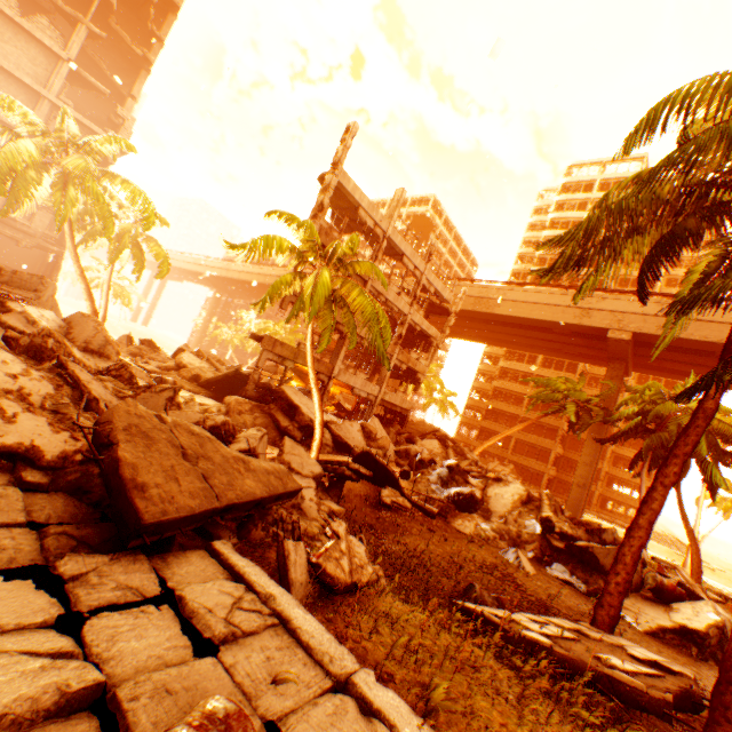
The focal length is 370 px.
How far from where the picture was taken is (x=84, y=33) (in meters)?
26.7

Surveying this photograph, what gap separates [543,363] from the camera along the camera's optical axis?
54.9m

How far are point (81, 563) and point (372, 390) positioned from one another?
2099 centimetres

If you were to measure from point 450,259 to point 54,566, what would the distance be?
78157 millimetres

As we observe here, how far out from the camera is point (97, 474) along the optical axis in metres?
5.32

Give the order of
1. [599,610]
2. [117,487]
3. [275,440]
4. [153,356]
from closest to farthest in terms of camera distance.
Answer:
[117,487]
[599,610]
[275,440]
[153,356]

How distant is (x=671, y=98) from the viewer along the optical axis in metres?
6.59

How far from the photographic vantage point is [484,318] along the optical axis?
39469 mm

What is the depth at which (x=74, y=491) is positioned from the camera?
4984mm

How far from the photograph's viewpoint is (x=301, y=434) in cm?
1559

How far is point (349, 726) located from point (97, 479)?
458 centimetres

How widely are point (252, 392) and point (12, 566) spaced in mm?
14040

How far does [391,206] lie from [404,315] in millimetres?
7079

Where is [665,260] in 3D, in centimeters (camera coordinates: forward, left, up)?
(764, -625, 221)

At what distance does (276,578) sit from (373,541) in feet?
16.8

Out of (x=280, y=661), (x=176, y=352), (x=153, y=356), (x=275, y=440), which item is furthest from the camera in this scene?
(x=176, y=352)

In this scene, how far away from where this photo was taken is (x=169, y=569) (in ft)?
13.3

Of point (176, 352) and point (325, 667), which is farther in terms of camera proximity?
point (176, 352)

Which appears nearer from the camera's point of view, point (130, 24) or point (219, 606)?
point (219, 606)

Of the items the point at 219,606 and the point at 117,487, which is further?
the point at 117,487

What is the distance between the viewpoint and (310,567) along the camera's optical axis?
557 cm

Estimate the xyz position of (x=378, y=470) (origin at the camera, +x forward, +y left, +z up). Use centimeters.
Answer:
(1359, -45, -388)

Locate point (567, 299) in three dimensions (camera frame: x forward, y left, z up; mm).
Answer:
(33031, -18219, 6039)
